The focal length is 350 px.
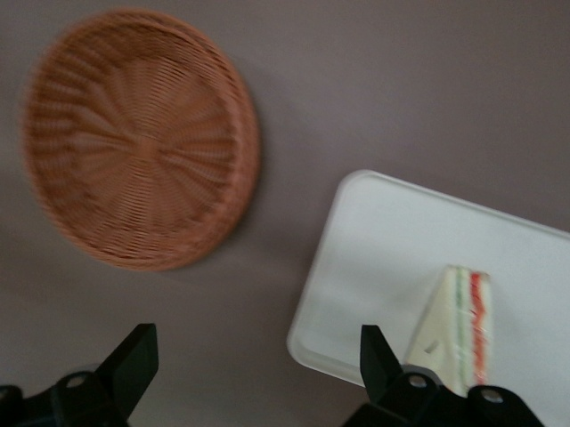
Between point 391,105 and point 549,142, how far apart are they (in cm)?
18.2

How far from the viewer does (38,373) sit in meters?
0.518

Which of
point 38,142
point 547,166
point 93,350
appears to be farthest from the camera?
point 93,350

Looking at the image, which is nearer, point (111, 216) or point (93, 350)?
point (111, 216)

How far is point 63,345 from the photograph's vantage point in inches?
19.94

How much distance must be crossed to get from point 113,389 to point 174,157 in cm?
35.4

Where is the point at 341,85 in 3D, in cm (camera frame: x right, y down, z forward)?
(6.4, -15.7, 40.7)

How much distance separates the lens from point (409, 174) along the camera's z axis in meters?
0.412

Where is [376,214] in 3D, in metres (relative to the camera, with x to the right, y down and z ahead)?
(0.108, -0.004, 0.422)

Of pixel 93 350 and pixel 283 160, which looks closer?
pixel 283 160

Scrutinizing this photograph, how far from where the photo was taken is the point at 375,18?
0.392 meters

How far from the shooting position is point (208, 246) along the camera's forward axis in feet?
1.309

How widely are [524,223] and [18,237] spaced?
66.8cm

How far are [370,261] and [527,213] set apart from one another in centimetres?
18.9

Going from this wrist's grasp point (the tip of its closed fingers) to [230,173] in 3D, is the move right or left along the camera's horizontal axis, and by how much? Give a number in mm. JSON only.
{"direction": "left", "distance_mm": 58}

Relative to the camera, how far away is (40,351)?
20.19 inches

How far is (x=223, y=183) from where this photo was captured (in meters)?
0.425

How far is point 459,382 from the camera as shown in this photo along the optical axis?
349 millimetres

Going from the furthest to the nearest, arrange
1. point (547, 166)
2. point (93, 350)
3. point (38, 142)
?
1. point (93, 350)
2. point (38, 142)
3. point (547, 166)

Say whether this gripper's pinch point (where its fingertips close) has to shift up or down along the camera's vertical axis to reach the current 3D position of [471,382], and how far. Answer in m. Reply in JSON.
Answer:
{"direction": "down", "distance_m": 0.112}

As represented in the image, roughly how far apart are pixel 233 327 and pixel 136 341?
0.356 metres

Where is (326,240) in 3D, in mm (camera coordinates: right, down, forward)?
(49, 28, 434)

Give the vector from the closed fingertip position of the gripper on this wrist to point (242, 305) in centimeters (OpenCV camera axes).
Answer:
(-4.8, 6.5, 29.8)

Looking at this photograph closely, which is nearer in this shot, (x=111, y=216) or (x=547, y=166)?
(x=547, y=166)

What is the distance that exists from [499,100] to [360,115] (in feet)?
0.509

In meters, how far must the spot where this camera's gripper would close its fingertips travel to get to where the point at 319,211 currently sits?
0.280

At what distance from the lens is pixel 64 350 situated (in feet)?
1.665
